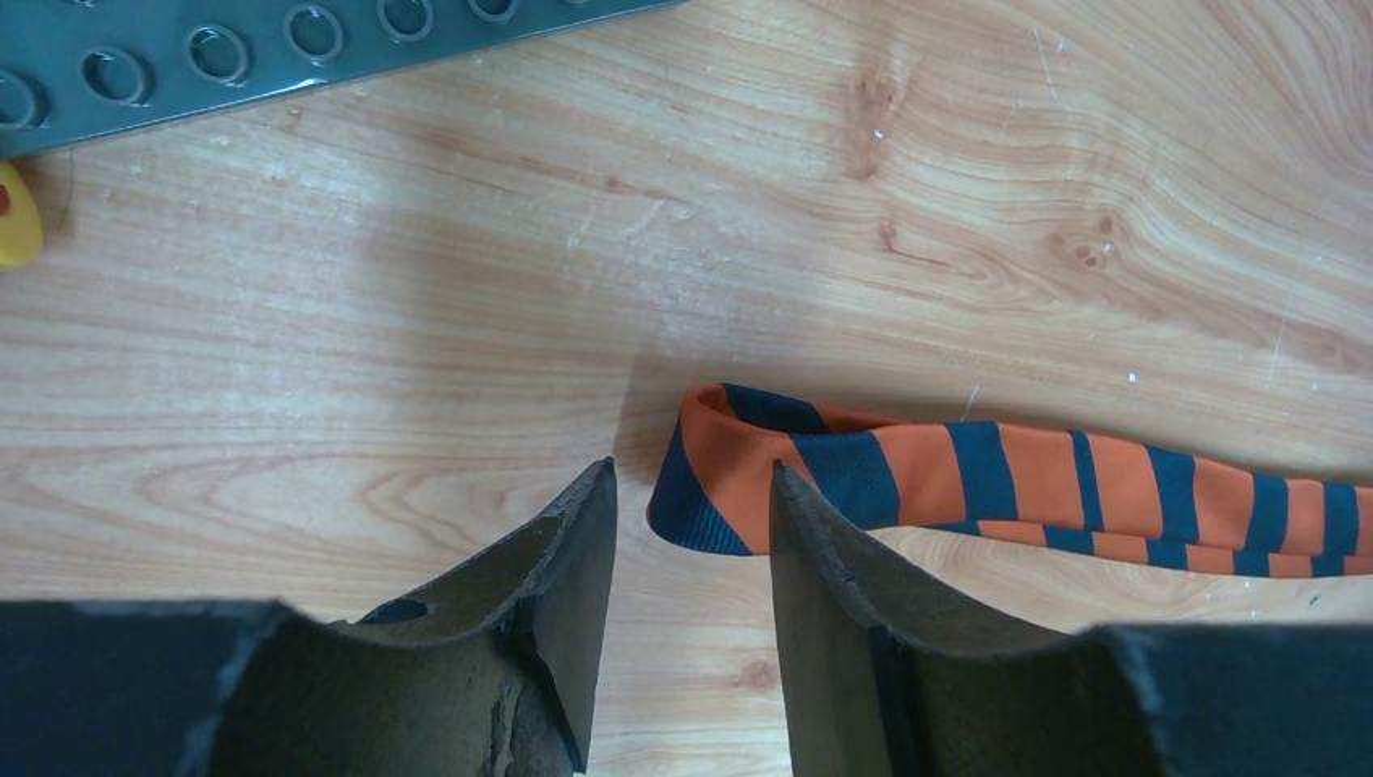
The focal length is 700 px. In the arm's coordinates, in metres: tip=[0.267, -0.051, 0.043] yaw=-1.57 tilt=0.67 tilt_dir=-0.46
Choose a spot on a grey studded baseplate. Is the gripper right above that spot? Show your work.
Grey studded baseplate: pixel (117, 65)
Spot straight below the gripper: (645, 421)
Error right in the picture ≈ -0.096 m
Error up in the picture ≈ 0.077 m
Picture right, in the arm's axes = (cos(yaw), sin(yaw)) = (cos(-1.57), sin(-1.57)) = (0.001, -1.000)
Picture up, in the arm's axes = (-sin(yaw), cos(yaw)) = (1.000, 0.001)
Move = error right × picture right + error up × picture up = -0.096 × (0.001, -1.000) + 0.077 × (1.000, 0.001) = (0.077, 0.096) m
New position = tip + move = (0.267, -0.051) + (0.077, 0.096) = (0.344, 0.045) m
Distance to move = √(0.077² + 0.096²) = 0.123 m
Lined up (within 0.02 m)? 0.123 ≥ 0.02, so no
